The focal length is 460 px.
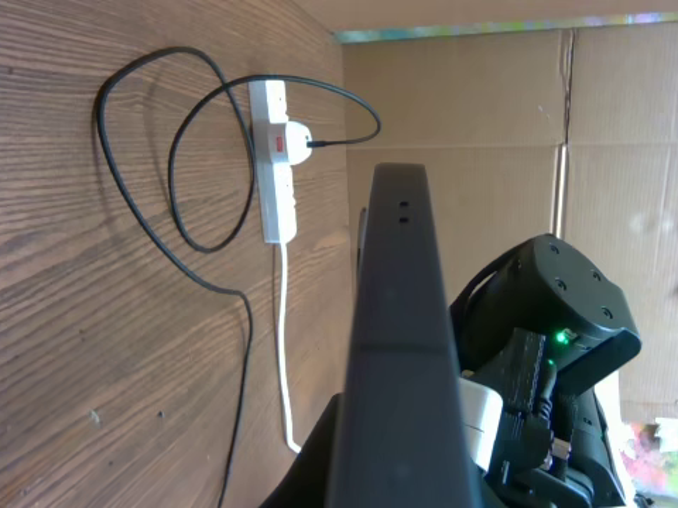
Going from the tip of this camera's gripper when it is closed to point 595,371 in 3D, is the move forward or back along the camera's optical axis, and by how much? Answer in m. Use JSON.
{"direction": "forward", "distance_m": 0.126}

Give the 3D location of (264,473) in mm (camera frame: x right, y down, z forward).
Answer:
(-97, 289, 609)

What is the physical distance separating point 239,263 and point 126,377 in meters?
0.198

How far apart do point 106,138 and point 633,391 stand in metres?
1.085

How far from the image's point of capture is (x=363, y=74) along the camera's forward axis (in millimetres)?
953

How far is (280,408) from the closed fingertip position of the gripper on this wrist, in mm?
600

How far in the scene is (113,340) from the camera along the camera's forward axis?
0.350 m

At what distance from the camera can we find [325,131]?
2.741 feet

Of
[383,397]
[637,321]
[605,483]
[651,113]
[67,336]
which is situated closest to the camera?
[383,397]

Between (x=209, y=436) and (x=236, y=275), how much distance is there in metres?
0.171

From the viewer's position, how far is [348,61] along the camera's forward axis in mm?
956

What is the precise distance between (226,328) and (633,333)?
40.1cm

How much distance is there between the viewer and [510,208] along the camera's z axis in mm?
934

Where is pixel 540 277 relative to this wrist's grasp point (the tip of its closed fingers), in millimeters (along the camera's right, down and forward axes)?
(84, -24, 104)

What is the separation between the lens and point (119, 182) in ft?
1.103

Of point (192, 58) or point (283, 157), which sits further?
point (283, 157)

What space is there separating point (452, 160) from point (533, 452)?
864 mm

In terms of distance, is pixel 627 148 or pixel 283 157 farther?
pixel 627 148

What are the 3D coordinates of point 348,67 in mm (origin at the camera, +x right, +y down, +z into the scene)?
(20, -391, 958)

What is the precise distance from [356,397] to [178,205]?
39.4cm

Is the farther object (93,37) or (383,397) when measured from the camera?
(93,37)

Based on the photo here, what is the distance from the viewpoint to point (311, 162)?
0.770 m

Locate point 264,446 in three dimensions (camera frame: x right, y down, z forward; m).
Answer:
(-0.096, 0.253, 0.608)

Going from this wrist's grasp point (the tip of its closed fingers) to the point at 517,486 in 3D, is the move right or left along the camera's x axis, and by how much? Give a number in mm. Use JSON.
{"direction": "right", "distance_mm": 67}

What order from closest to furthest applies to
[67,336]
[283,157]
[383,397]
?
1. [383,397]
2. [67,336]
3. [283,157]

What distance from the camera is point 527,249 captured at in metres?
0.216

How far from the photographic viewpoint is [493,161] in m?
0.921
